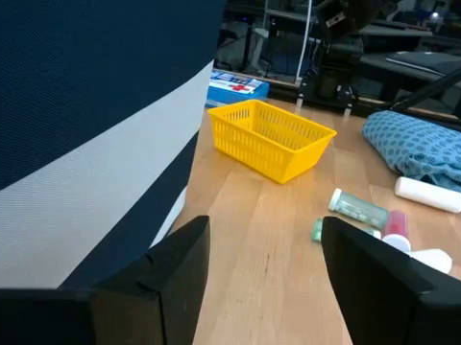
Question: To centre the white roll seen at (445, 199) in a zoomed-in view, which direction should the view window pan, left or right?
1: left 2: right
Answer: 2

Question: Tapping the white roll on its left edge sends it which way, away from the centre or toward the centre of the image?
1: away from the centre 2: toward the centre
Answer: 1

